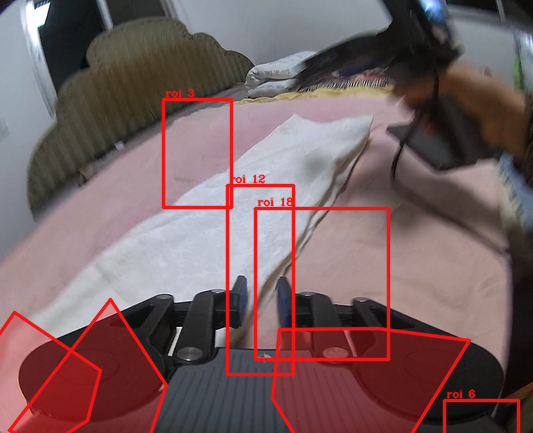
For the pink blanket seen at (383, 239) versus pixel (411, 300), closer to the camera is pixel (411, 300).
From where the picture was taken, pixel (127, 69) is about 109.2 cm away.
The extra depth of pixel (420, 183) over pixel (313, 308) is 12.7 cm.
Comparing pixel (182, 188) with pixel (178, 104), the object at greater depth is pixel (178, 104).
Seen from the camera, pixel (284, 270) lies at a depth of 18.3 cm.
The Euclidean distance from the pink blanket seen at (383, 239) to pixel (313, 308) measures 11.7 cm.
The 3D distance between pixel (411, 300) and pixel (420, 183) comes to 14.3 cm.
